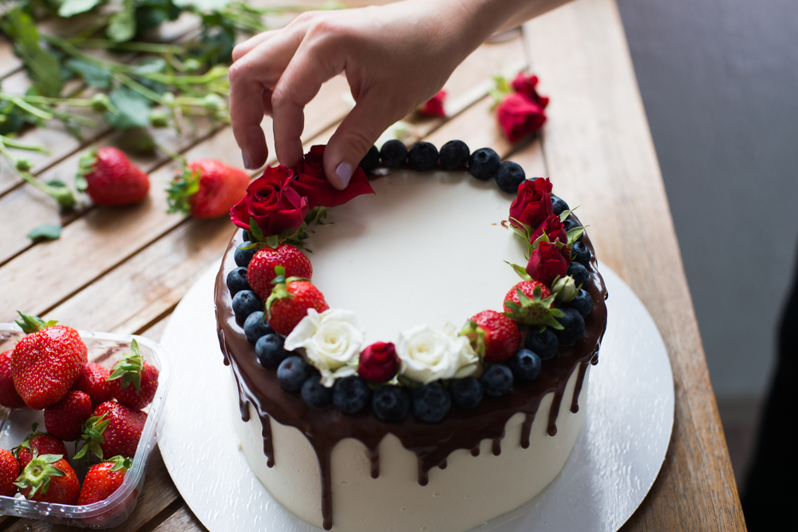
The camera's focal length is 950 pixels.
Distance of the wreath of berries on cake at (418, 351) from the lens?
Approximately 394mm.
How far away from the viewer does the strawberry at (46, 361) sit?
Approximately 458mm.
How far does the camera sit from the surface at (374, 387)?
Approximately 396mm.
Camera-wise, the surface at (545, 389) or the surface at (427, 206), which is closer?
The surface at (545, 389).
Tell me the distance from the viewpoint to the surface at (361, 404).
Approximately 395mm.
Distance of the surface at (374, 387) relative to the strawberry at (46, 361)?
Approximately 172mm.
